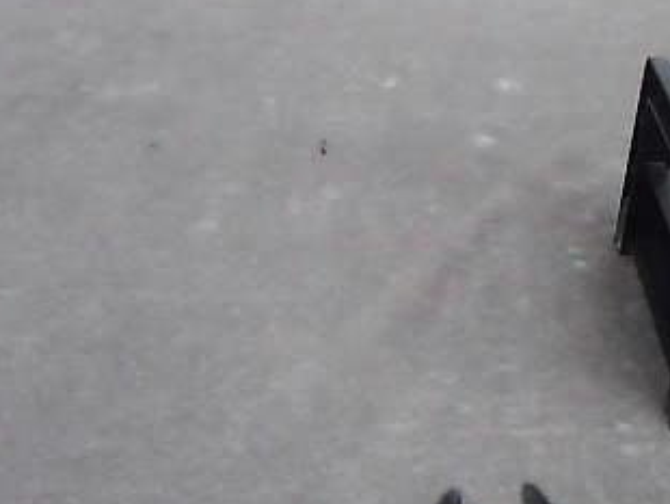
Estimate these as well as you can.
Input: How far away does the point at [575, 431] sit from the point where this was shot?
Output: 29.9cm.
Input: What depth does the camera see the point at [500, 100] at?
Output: 52.1cm.
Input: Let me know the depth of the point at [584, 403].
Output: 31.1cm.
